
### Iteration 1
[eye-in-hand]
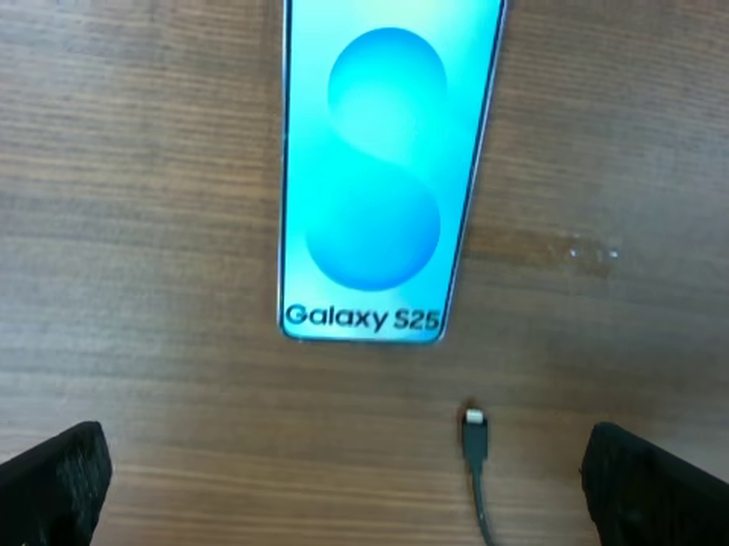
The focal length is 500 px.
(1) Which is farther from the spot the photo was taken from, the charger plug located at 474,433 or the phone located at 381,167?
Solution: The charger plug
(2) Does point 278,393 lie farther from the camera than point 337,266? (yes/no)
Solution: Yes
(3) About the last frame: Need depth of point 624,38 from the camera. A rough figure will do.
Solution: About 0.17 meters

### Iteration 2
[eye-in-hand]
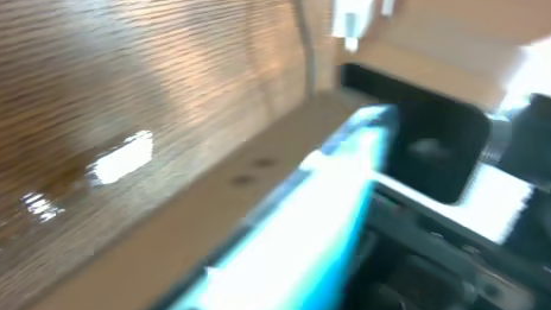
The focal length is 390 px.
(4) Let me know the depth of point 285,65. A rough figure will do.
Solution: About 0.31 meters
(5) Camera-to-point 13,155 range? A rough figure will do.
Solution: About 0.12 meters
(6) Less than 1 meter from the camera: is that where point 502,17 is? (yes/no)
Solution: Yes
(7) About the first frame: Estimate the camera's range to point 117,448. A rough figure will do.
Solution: About 0.23 meters

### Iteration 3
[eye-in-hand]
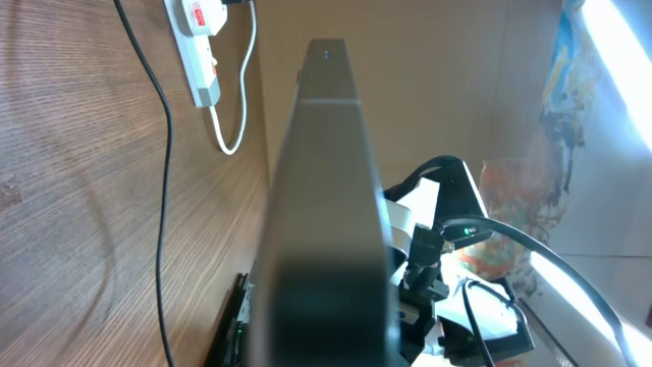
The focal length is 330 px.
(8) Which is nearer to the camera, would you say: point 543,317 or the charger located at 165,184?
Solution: The charger located at 165,184

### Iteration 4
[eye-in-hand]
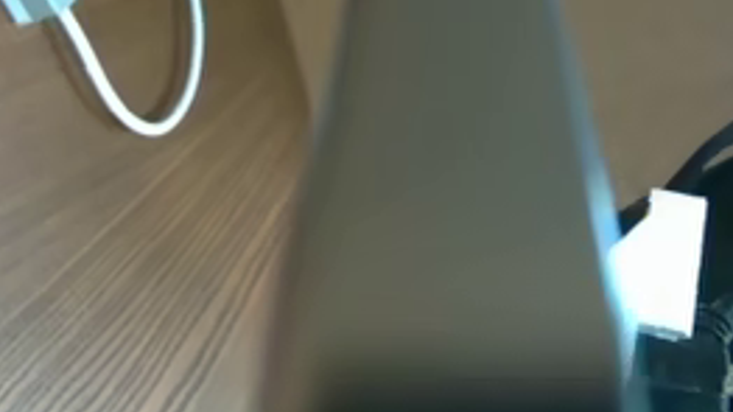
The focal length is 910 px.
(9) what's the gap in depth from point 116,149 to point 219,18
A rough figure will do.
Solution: About 0.20 meters
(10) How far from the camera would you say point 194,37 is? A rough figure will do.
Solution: About 0.71 meters
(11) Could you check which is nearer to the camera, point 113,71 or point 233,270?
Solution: Point 113,71

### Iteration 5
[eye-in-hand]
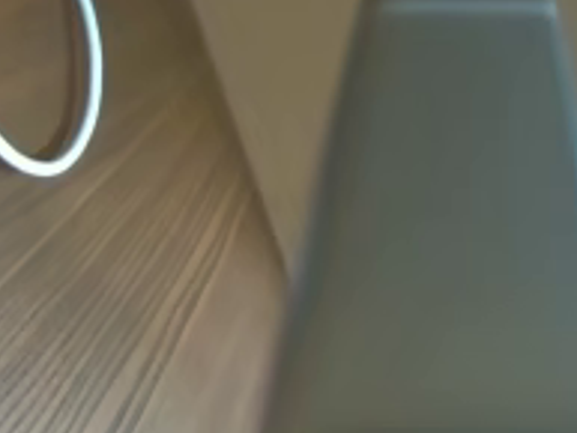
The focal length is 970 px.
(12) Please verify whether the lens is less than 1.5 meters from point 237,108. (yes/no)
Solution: Yes

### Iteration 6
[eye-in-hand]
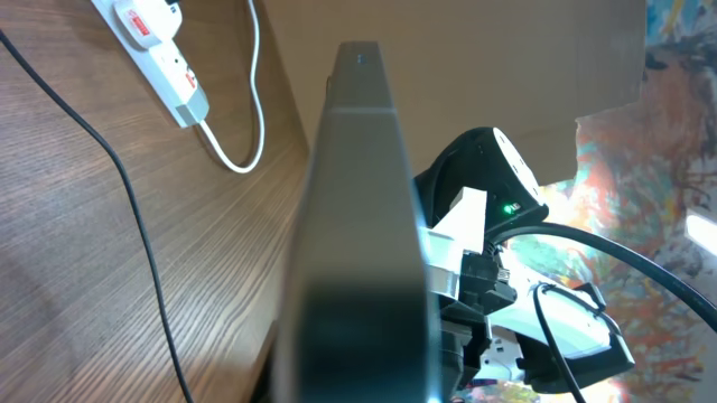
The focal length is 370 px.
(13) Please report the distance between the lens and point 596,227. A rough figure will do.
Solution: About 2.45 meters
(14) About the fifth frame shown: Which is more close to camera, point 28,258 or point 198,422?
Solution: Point 28,258
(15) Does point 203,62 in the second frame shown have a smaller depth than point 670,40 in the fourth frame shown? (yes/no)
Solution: Yes
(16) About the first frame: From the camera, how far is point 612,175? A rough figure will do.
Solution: About 0.19 meters
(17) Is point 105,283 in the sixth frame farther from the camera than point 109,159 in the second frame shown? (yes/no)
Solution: Yes
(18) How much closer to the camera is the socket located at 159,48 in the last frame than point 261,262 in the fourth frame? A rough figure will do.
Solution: 0.39 meters
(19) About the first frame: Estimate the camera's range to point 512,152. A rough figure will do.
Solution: About 0.19 meters
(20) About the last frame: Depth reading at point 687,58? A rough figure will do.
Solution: About 2.02 meters
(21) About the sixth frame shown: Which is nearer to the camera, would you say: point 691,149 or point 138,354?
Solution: Point 138,354
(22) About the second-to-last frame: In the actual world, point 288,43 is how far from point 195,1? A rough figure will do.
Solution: About 0.09 meters
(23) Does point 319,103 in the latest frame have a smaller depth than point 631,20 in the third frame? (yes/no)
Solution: Yes
